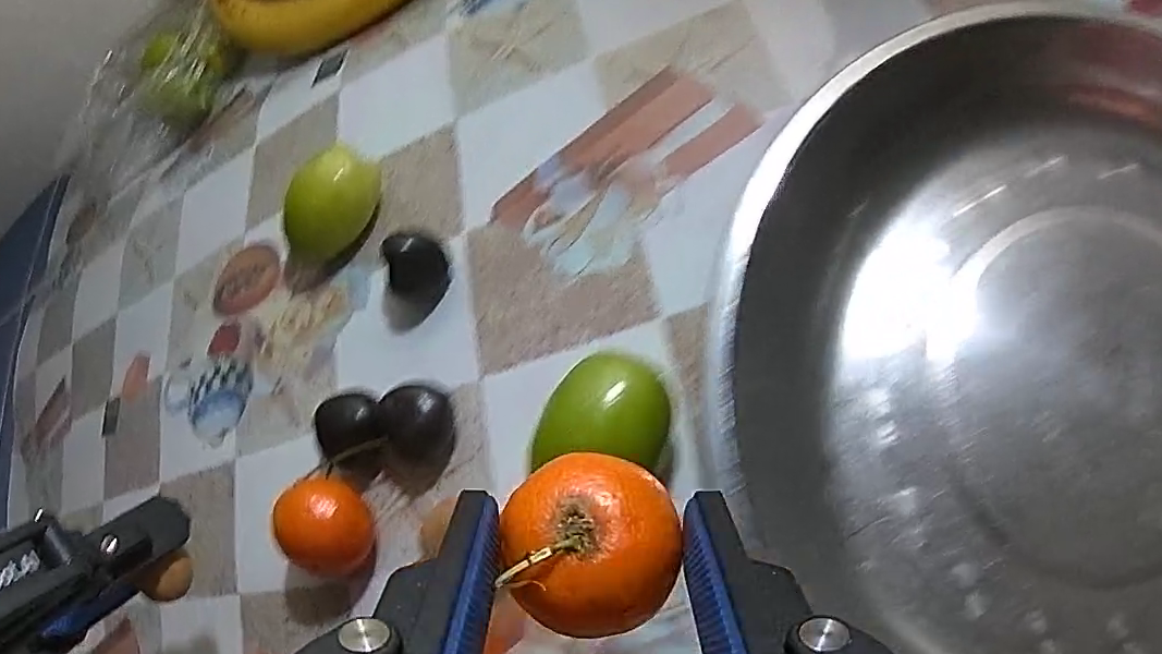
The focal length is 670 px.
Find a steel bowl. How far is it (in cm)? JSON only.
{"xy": [1062, 350], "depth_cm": 15.8}
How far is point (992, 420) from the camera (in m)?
0.161
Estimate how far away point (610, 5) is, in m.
0.269
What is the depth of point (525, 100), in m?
0.269
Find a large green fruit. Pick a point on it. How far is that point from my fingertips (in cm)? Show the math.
Where the fingertips would meet: pixel (589, 523), depth ≈ 12.9 cm
Large green fruit: pixel (608, 404), depth ≈ 17.4 cm
Forward = object depth - fingertip depth = 17.4 - 12.9 = 4.5 cm
Right of the fingertips ≈ 0.5 cm
Down from the fingertips ≈ -2.0 cm
Total distance = √(forward² + right² + down²) = √(4.5² + 0.5² + (-2.0)²) = 4.9 cm
